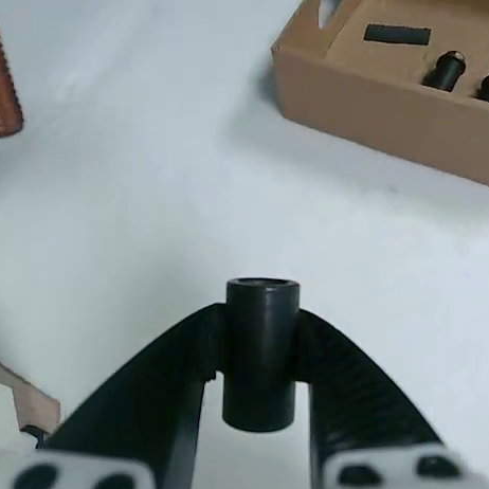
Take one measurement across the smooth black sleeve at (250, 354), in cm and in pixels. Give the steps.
Real size ~ 1.7 cm
Edges: (228, 354), (290, 356)
Size in the image = sqrt((290 - 228)**2 + (356 - 354)**2) = 62 px
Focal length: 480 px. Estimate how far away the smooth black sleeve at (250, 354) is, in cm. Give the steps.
Depth = focal length * real size / size in the image = 480 * 1.7 / 62 = 13.2 cm
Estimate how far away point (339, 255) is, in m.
0.308
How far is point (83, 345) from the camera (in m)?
0.308
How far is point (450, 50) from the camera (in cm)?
36.4
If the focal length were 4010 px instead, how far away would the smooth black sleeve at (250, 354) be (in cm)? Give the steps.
Depth = focal length * real size / size in the image = 4010 * 1.7 / 62 = 110.0 cm
